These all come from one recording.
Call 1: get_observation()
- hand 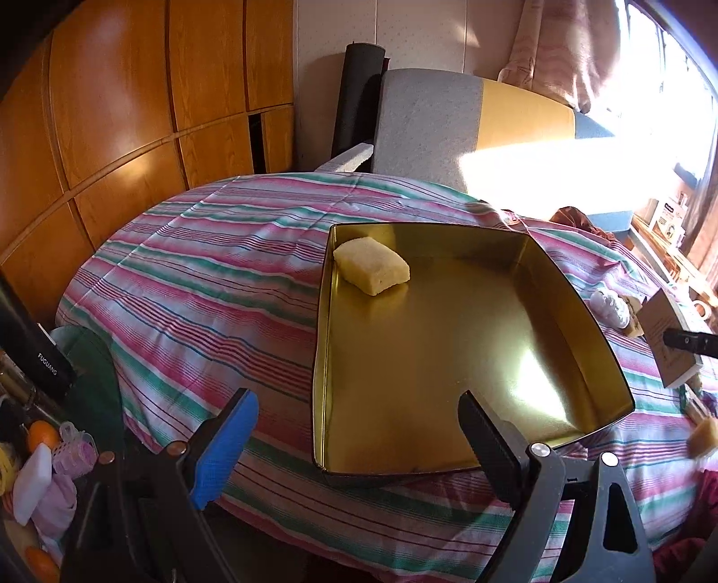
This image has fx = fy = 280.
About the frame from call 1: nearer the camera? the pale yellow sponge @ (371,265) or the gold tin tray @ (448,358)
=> gold tin tray
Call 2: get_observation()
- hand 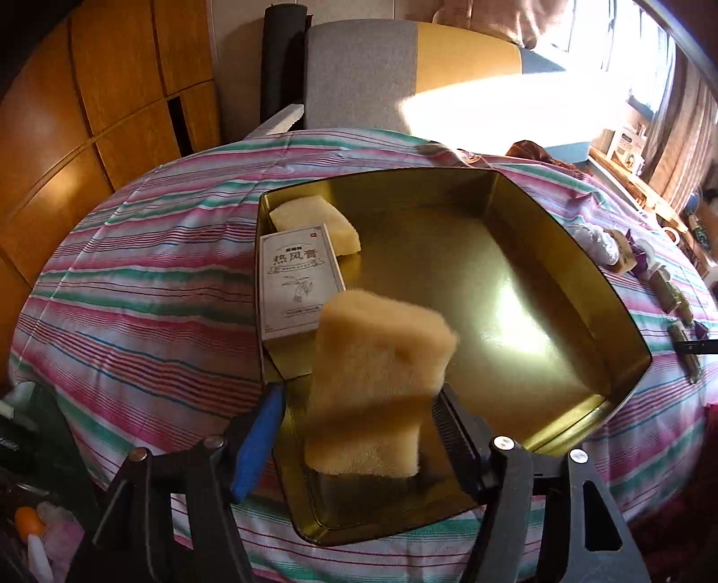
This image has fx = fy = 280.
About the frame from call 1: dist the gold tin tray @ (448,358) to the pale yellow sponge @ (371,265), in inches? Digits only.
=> 4.9
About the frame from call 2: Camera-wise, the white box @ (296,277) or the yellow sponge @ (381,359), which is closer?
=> yellow sponge
